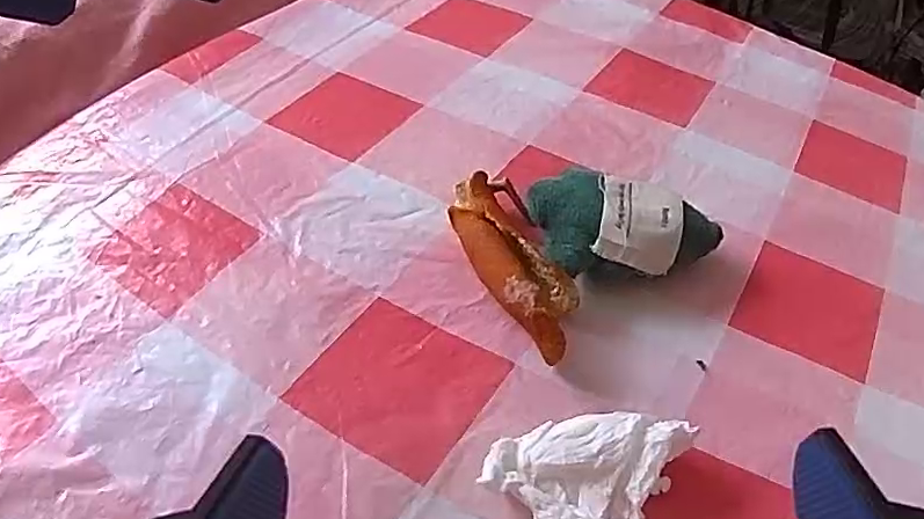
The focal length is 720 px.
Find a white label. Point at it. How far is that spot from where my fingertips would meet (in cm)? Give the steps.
Where the fingertips would meet: pixel (544, 452), depth ~ 12.9 cm
White label: pixel (639, 233), depth ~ 25.0 cm
Ahead = object depth - fingertip depth = 25.0 - 12.9 = 12.1 cm
Right of the fingertips ~ 3.4 cm
Down from the fingertips ~ -4.4 cm
Distance = sqrt(ahead**2 + right**2 + down**2) = sqrt(12.1**2 + 3.4**2 + (-4.4)**2) = 13.3 cm
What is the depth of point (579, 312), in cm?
25.3
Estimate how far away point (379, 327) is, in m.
0.239
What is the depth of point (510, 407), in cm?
22.2
